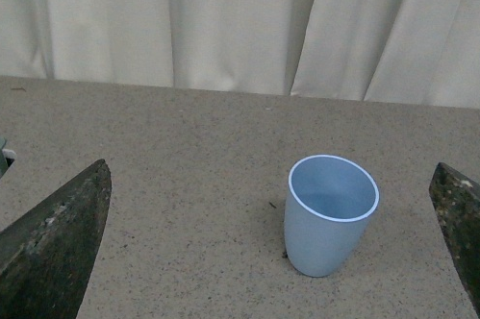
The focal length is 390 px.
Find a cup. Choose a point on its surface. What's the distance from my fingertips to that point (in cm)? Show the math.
Where the fingertips would meet: pixel (271, 173), depth ≈ 10.2 cm
Cup: pixel (332, 199), depth ≈ 39.0 cm
Ahead = object depth - fingertip depth = 39.0 - 10.2 = 28.8 cm
Right of the fingertips ≈ 9.2 cm
Down from the fingertips ≈ 7.9 cm
Straight-line distance = √(ahead² + right² + down²) = √(28.8² + 9.2² + 7.9²) = 31.2 cm
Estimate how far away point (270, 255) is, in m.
0.39
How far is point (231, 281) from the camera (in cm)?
36.7
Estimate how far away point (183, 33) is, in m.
0.61
